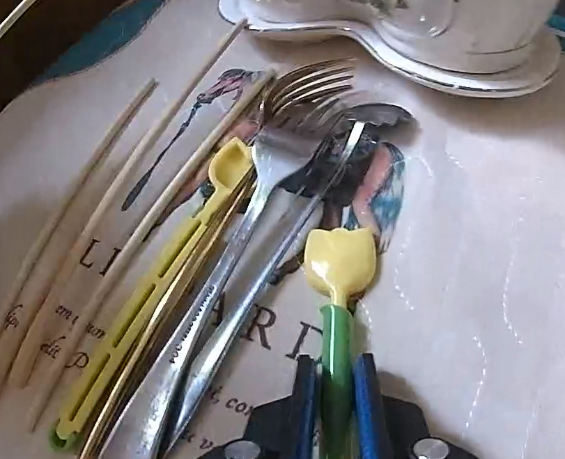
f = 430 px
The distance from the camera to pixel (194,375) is 5.2 in.
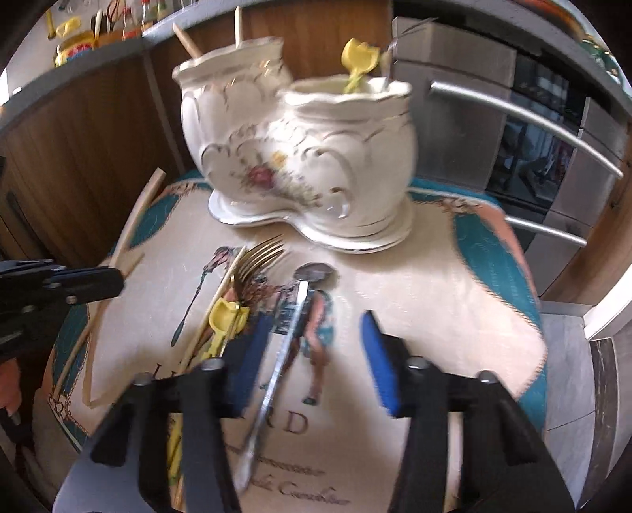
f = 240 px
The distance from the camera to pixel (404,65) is 10.2 in.
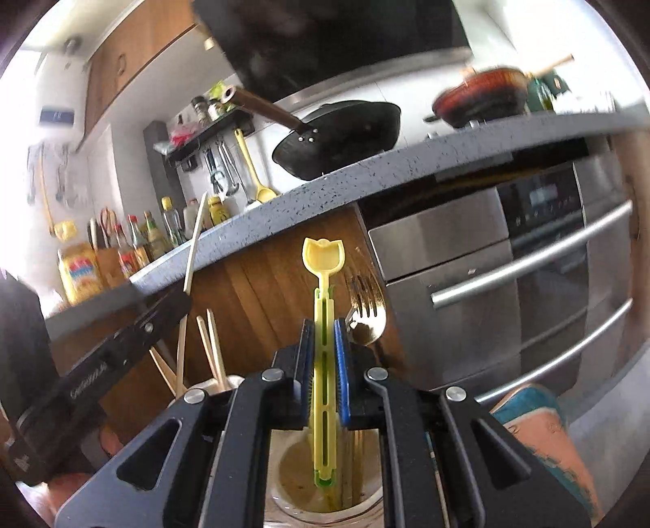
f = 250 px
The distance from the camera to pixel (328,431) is 3.6 in.
